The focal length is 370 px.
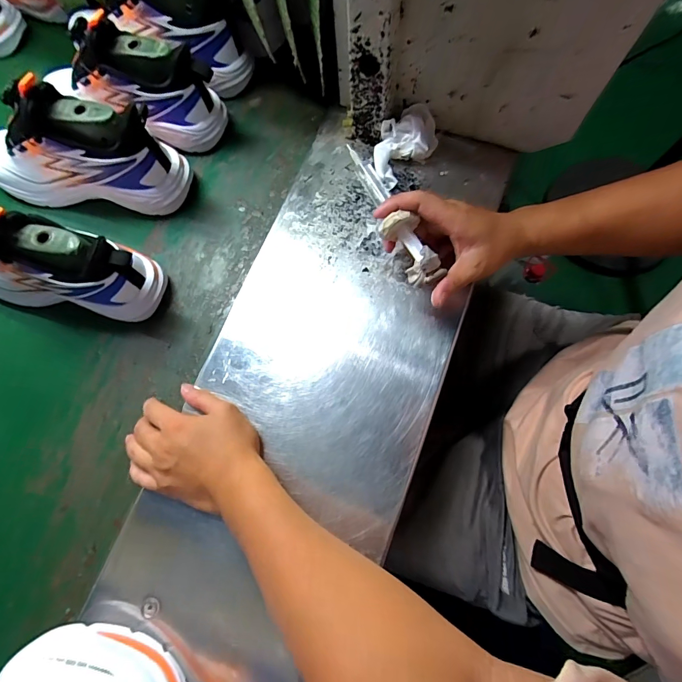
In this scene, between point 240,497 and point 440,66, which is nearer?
point 240,497

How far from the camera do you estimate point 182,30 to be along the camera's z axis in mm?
437

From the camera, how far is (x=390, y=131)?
0.419 m

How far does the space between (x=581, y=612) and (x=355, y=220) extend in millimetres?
486

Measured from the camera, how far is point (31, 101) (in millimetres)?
364

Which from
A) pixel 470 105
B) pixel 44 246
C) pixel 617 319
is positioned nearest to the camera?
pixel 44 246

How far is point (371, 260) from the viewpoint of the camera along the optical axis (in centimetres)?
40.3

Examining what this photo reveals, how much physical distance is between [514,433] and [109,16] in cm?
71.0

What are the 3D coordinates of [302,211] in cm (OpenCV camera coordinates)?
(-4.4, -15.1, 42.8)

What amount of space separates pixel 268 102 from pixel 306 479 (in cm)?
48.1

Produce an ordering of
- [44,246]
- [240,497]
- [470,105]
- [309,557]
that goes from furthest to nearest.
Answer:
[470,105], [44,246], [240,497], [309,557]

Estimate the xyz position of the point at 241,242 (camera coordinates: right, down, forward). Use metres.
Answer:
(-0.122, -0.122, 0.455)

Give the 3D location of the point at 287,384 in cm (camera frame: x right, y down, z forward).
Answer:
(-5.5, 4.5, 37.7)

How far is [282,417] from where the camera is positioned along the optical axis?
366mm

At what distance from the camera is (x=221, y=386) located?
14.95 inches

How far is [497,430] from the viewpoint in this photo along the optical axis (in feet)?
1.744

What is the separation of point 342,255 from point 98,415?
32.4 cm

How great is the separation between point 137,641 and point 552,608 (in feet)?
1.346

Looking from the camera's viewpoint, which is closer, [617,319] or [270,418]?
[270,418]

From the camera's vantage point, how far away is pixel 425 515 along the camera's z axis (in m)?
0.501

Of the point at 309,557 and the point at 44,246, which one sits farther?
the point at 44,246

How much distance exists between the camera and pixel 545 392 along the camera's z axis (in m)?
0.447

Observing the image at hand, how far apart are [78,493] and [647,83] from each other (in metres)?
1.429
